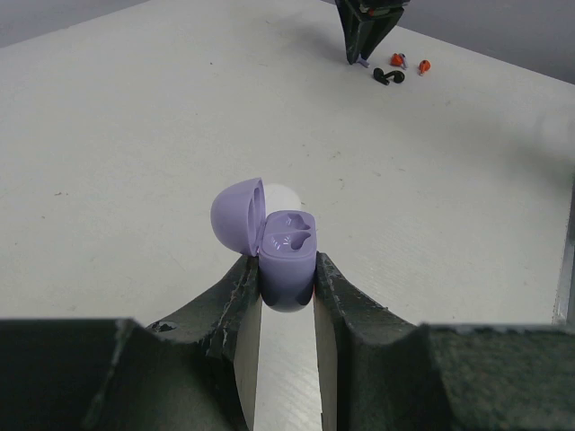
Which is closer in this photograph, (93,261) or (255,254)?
(255,254)

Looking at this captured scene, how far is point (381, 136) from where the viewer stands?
1.361 ft

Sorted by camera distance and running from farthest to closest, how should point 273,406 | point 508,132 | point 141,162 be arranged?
point 508,132, point 141,162, point 273,406

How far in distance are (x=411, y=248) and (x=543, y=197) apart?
18.0 cm

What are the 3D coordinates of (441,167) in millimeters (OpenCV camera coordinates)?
(170, -57, 388)

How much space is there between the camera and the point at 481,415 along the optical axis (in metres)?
0.03

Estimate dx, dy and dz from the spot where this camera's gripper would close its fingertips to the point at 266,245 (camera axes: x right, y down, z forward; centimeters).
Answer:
(-0.8, -0.9, -2.5)

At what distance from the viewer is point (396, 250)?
0.31 metres

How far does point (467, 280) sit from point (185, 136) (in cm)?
31.3

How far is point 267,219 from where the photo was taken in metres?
0.14

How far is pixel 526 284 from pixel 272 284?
27.4cm

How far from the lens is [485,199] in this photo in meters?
0.36

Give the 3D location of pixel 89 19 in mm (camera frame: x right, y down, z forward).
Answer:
(-325, -327, 570)

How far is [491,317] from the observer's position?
0.27 m

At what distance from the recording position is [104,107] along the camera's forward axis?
406 millimetres

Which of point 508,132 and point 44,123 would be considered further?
point 508,132

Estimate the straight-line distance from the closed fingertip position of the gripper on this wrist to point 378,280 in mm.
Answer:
159

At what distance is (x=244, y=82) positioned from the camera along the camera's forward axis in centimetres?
46.8

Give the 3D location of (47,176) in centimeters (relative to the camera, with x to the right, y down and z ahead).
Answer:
(-22.7, -4.0, 32.9)

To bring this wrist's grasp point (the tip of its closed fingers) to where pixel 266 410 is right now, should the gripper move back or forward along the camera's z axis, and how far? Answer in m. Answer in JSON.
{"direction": "forward", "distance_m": 0.069}

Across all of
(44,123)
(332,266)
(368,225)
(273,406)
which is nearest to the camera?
(332,266)

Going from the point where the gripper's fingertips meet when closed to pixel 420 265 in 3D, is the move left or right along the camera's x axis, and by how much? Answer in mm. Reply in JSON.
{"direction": "right", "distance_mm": 114}

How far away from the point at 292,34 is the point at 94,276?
0.49m

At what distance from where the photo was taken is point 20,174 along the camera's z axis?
0.33m

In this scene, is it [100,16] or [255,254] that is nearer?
[255,254]

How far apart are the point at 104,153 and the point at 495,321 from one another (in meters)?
0.39

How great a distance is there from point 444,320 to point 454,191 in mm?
153
